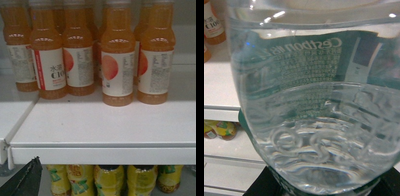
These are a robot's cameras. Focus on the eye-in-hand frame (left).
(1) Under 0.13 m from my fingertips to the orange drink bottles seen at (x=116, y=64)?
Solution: nope
